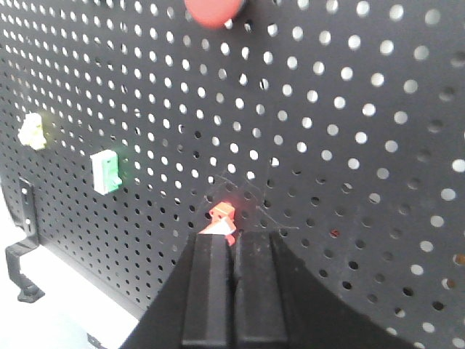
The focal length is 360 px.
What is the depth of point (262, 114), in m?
0.228
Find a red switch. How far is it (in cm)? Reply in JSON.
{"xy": [221, 219], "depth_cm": 25.5}
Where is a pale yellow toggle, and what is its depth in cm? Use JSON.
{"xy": [33, 131], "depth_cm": 37.8}
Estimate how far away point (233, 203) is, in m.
0.261
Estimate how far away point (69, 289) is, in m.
0.431
